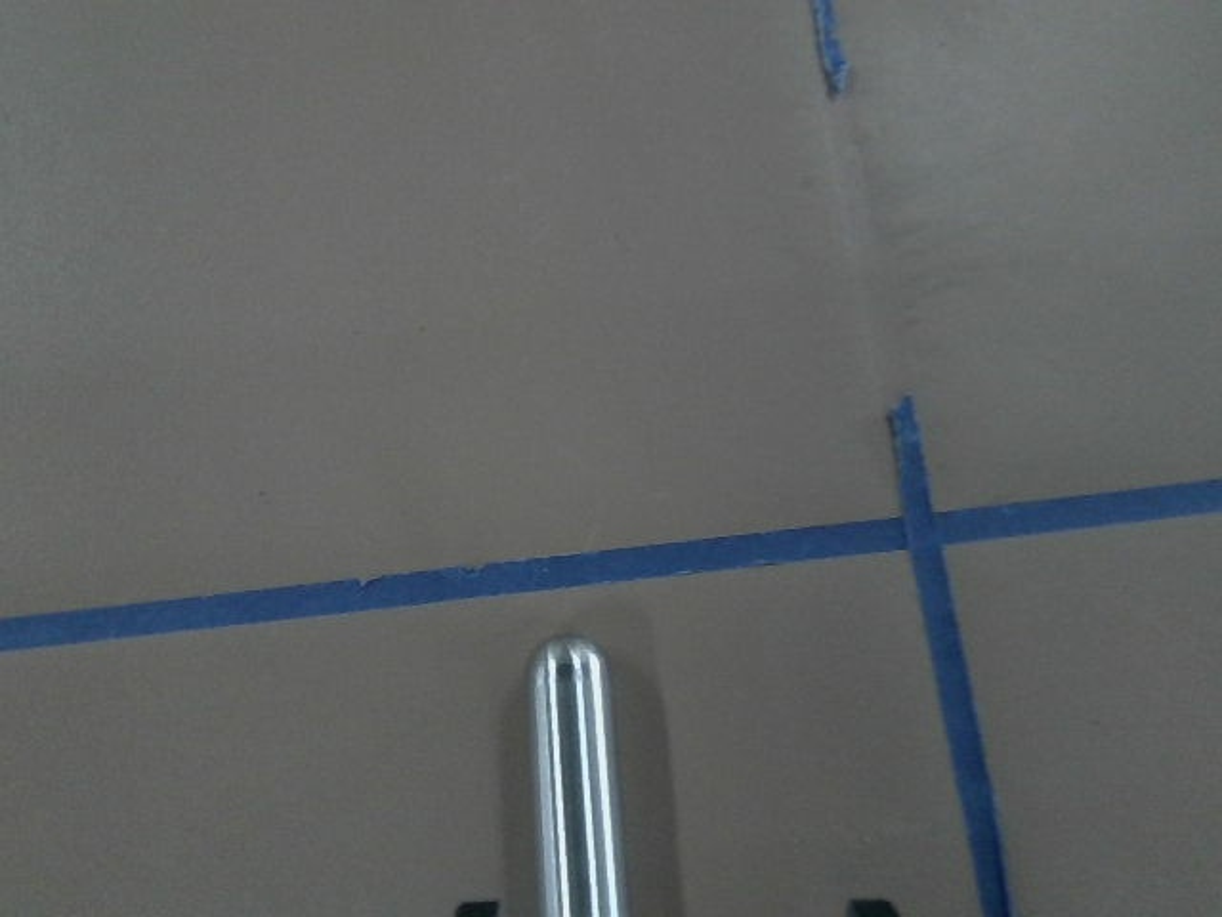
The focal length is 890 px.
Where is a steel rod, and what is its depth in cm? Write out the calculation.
Pixel: (571, 782)
Endpoints: (534, 779), (618, 776)
Size in pixels = √((618 - 534)² + (779 - 776)²) = 84 px
Physical size ≈ 2.4 cm
Depth = focal length · physical size / size in pixels = 890 · 2.4 / 84 = 25.4 cm
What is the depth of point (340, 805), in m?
0.252
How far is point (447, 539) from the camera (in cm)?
26.7
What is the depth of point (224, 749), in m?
0.256
